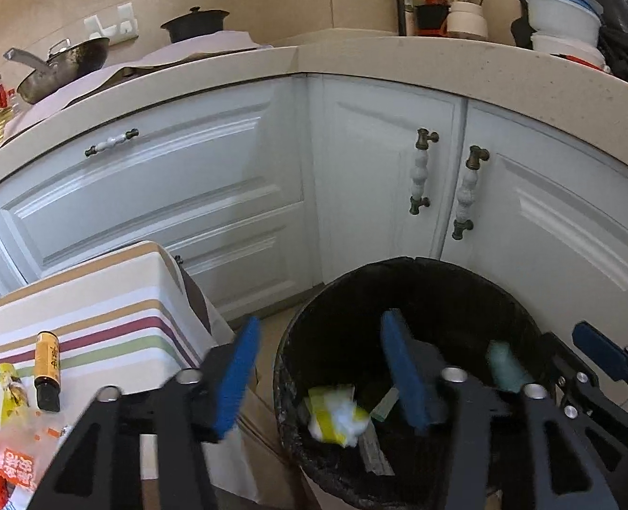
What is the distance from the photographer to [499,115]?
0.731 ft

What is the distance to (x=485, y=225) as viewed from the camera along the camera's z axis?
0.30 metres

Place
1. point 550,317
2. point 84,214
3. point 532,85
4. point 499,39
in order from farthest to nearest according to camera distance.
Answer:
point 499,39
point 84,214
point 550,317
point 532,85

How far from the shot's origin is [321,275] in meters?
0.91

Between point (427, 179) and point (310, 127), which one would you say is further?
point (310, 127)

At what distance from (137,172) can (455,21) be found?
0.81m

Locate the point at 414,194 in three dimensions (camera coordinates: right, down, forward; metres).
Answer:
(0.129, -0.078, 0.352)

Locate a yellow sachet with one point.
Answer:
(12, 389)

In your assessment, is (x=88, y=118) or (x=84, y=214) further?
(x=84, y=214)

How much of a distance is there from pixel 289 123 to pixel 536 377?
62.2 centimetres

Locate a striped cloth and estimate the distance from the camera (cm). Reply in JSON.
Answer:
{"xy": [104, 309], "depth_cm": 20.6}

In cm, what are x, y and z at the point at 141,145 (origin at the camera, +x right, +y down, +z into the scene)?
(-33.9, -21.1, 46.4)

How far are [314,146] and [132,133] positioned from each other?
394 millimetres

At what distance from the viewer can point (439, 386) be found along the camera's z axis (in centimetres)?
7.5

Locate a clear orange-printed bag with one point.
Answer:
(19, 460)

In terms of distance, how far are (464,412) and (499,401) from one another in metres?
0.02

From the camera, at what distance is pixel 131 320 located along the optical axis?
19.5 cm

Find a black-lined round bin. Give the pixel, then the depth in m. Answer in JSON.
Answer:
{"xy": [291, 427], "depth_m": 0.192}

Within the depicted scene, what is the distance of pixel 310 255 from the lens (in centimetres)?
83.9

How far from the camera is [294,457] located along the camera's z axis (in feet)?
0.57

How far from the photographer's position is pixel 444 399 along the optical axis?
0.07m
